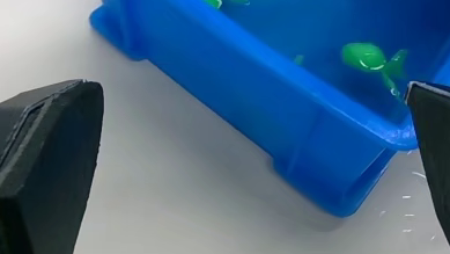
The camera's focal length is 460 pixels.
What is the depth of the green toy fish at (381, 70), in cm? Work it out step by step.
Actual size ≈ 3.3 cm
Opposite edges: (346, 64), (404, 75)
Apparent size = √((404 − 346)² + (75 − 64)²) = 59 px
Distance from the camera = focal length × actual size ÷ apparent size = 460 × 3.3 ÷ 59 = 25.7 cm
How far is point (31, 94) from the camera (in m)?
0.08
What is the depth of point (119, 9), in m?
0.24
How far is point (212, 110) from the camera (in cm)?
25.5
